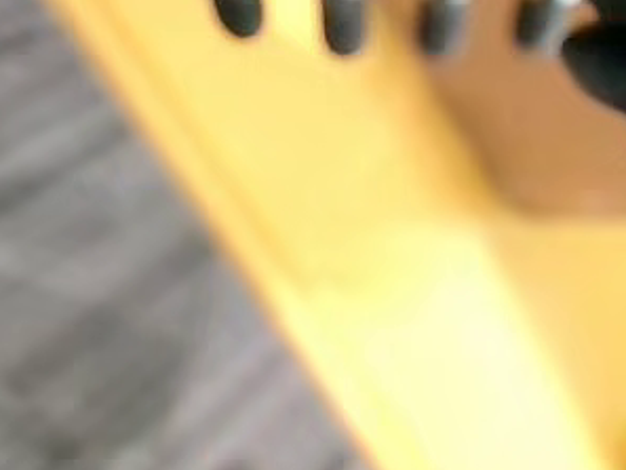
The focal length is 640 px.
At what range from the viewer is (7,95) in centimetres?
51.4

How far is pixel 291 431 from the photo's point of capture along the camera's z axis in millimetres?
627

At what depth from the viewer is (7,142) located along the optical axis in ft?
1.69

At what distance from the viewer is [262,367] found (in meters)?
0.61

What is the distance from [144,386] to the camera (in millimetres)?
569

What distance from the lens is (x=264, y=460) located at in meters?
0.62

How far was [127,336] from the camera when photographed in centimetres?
56.2
